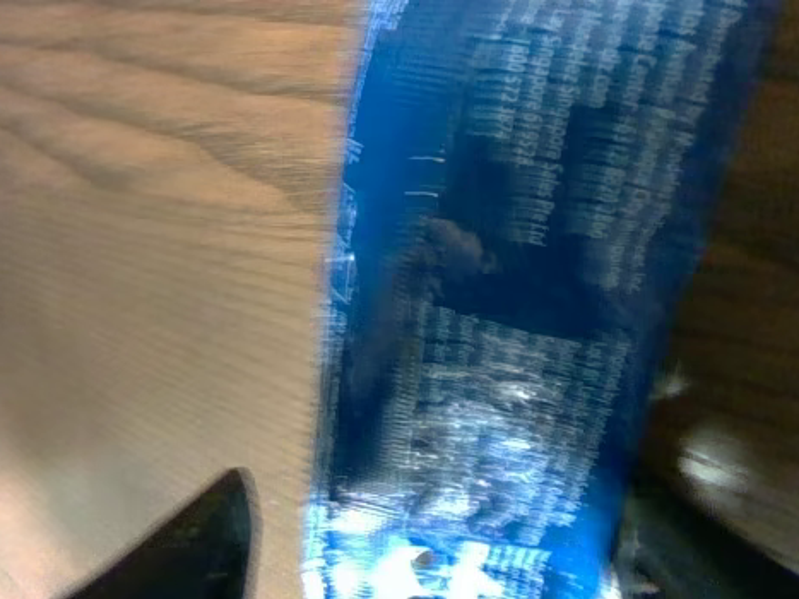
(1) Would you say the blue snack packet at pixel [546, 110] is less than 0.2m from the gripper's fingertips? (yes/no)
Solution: Yes
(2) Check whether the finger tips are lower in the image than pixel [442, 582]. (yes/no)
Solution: No
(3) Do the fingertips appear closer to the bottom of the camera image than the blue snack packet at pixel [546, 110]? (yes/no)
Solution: Yes
